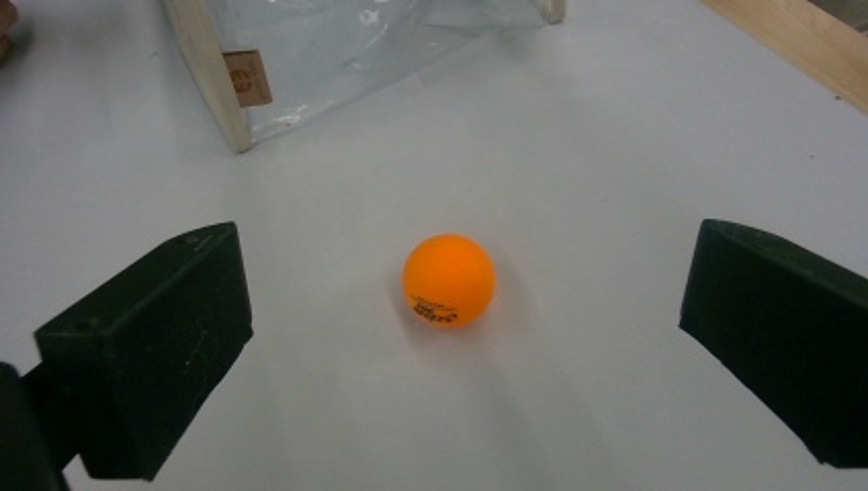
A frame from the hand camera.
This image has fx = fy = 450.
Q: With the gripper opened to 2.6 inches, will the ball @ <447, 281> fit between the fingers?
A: yes
